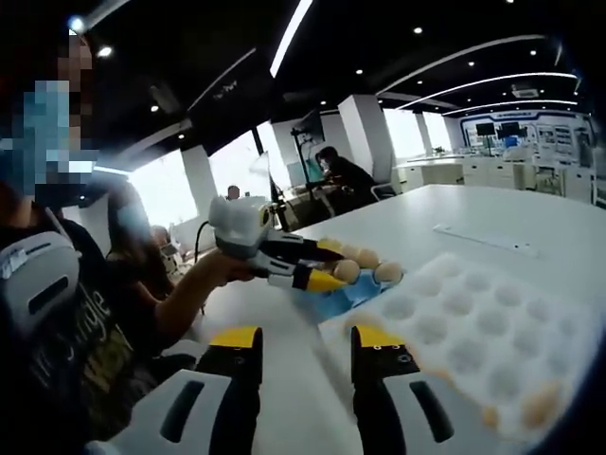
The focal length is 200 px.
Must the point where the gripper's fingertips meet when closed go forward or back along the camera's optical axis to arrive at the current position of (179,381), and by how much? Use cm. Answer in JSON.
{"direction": "back", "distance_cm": 7.9}

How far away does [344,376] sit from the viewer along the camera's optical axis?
0.526 feet

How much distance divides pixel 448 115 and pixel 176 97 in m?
7.97

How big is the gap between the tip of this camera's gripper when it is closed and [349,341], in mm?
84

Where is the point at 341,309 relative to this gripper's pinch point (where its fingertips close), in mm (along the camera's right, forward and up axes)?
(34, 119, -42)

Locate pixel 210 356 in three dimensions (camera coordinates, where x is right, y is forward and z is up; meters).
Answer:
(-0.043, 0.070, -0.054)

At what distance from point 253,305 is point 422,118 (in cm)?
714.6

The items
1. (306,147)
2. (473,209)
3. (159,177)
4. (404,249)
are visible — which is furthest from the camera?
(159,177)

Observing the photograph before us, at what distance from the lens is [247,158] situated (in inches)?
172.01

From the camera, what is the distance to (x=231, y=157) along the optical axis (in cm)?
427.4

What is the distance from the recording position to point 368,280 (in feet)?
0.94

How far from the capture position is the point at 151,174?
361.9 cm

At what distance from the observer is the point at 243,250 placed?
0.817 feet

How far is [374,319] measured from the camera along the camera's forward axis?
0.652 feet

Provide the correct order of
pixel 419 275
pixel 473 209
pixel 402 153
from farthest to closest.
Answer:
1. pixel 402 153
2. pixel 473 209
3. pixel 419 275

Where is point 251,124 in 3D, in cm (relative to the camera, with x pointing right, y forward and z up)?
(-25.3, 80.0, 51.0)

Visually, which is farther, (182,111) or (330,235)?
(182,111)

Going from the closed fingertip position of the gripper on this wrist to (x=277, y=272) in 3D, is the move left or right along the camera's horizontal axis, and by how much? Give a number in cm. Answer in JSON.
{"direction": "left", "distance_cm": 4.7}

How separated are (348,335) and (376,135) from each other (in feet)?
15.62

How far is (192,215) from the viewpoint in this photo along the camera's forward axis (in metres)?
4.20

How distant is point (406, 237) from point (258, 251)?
371 millimetres

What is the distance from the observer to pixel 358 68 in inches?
104.97

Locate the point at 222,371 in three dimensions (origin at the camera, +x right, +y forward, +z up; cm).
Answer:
(-3.4, 6.1, -5.4)

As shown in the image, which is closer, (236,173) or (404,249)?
(404,249)

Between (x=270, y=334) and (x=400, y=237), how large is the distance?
0.38m

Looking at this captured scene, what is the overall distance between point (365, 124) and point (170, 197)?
484.0 centimetres

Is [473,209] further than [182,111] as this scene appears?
No
